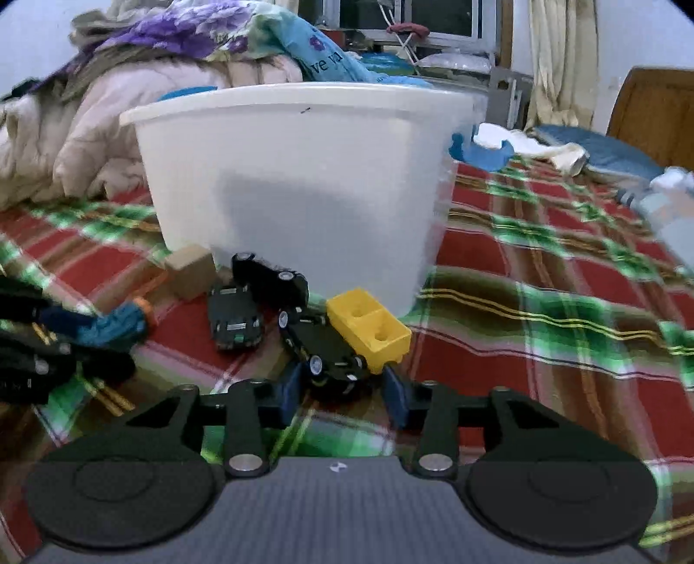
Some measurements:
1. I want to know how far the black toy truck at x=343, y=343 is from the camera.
Looks like 14.9 centimetres.
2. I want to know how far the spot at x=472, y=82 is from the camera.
Looks like 164.5 centimetres.
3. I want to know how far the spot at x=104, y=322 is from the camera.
Looks like 16.0 centimetres.
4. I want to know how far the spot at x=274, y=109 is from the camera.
Looks like 14.9 centimetres.
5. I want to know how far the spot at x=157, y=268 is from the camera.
Looks like 24.8 centimetres.
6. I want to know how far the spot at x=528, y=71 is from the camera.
Looks like 137.0 centimetres.
